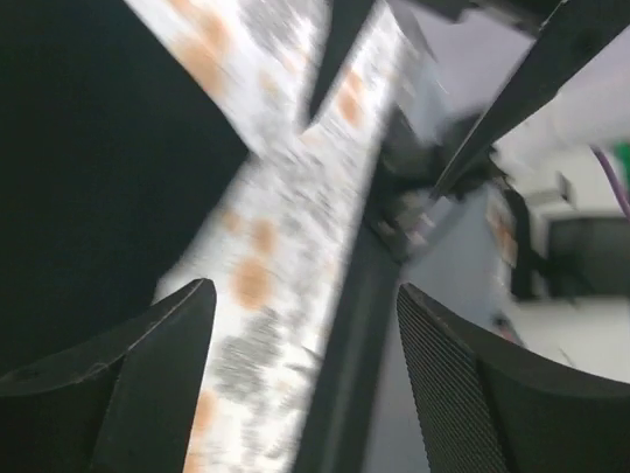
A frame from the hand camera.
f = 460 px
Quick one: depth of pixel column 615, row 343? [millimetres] approx. 2263 millimetres
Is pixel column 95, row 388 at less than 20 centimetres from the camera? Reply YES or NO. YES
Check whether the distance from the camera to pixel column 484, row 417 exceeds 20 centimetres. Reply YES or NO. NO
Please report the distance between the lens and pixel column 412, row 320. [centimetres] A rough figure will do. approx. 13 centimetres
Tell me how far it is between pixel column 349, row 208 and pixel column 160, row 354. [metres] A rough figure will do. approx. 0.42 metres
